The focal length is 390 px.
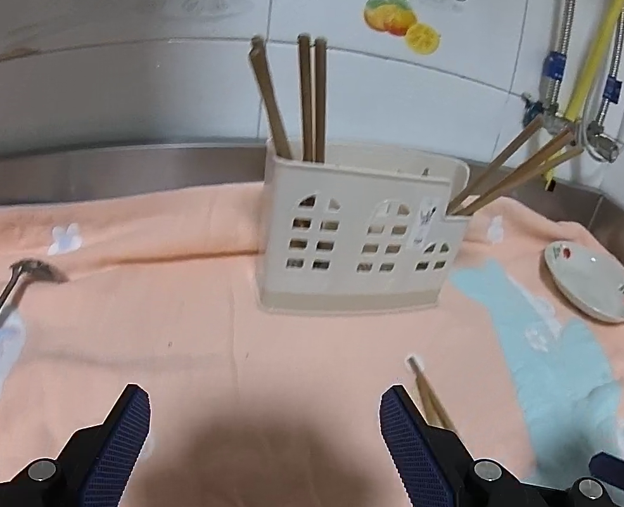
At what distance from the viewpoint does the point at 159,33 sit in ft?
1.042

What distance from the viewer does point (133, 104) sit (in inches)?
13.71

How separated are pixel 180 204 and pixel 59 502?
1.151ft

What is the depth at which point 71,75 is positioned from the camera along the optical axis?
0.308 metres

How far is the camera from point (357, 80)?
401 millimetres

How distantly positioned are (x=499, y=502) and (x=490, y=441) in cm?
24.5

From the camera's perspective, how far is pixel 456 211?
0.346 metres

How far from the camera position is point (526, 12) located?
0.389 m

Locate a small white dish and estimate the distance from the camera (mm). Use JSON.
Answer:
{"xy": [591, 280], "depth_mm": 499}

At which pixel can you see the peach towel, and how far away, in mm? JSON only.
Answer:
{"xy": [198, 337], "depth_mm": 304}

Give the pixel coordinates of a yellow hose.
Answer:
(604, 38)

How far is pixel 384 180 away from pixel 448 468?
0.794ft

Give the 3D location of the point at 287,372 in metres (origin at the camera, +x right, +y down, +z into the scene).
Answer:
(-0.018, 0.091, 0.291)

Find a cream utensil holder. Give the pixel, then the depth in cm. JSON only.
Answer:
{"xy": [363, 242], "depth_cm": 32.3}

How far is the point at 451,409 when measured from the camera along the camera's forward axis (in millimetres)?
285

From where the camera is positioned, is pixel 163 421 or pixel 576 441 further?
pixel 576 441

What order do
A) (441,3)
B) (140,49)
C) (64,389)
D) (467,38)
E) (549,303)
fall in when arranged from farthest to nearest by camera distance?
(549,303), (467,38), (441,3), (140,49), (64,389)

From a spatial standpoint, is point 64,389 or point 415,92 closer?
point 64,389

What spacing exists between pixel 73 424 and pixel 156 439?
61 mm

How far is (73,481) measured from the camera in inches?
2.35

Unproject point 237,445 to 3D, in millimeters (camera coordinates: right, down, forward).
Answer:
(-46, 125, 229)
